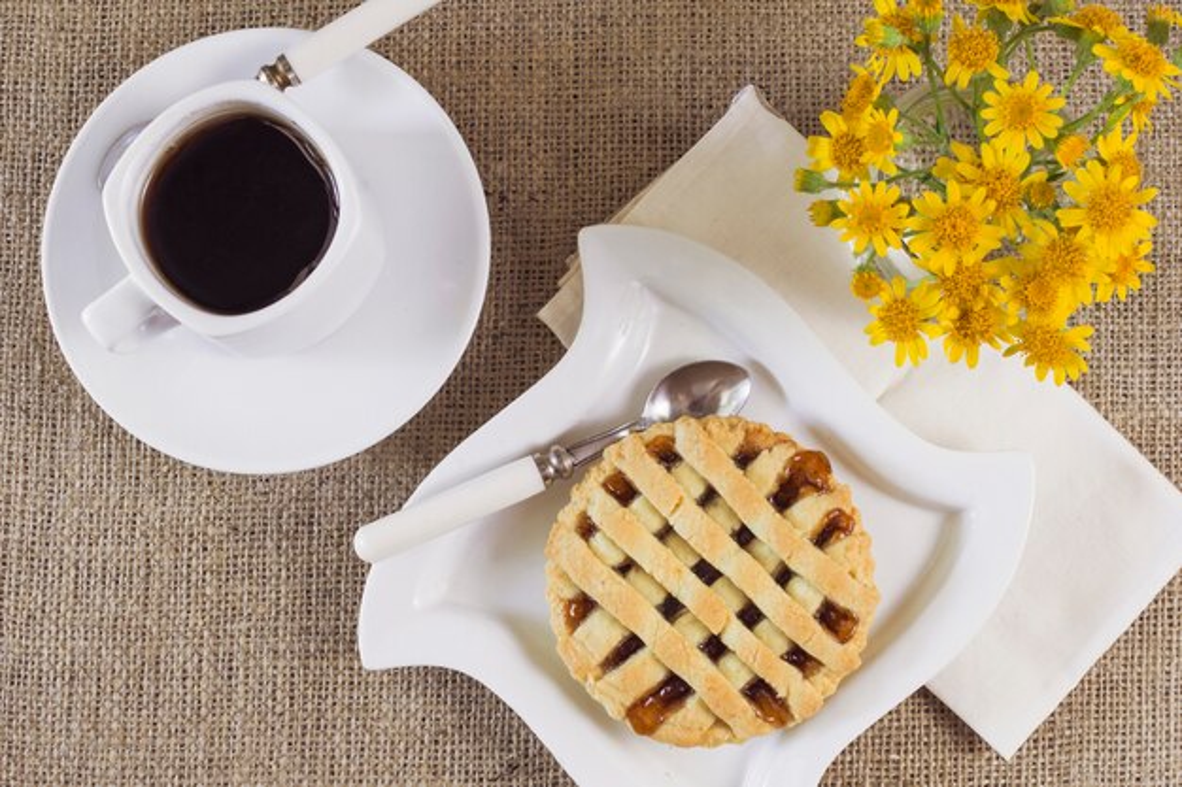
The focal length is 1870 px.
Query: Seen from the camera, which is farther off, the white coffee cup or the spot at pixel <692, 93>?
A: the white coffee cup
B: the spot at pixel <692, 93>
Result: B
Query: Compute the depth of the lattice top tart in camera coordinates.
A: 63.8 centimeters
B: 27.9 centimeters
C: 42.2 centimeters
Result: A
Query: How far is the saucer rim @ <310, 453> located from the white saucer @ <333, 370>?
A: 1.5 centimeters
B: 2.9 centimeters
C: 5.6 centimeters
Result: B
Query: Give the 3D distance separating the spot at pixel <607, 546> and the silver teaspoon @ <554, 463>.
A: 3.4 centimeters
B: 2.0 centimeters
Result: A
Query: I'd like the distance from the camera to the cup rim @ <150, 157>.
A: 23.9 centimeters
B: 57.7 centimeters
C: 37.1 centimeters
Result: B
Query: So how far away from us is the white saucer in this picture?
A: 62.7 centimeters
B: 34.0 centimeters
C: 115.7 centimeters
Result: A
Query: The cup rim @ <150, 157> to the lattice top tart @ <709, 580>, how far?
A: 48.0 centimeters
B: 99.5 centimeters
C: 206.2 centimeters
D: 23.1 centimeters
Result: D
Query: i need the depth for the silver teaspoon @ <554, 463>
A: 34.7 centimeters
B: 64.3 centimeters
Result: B
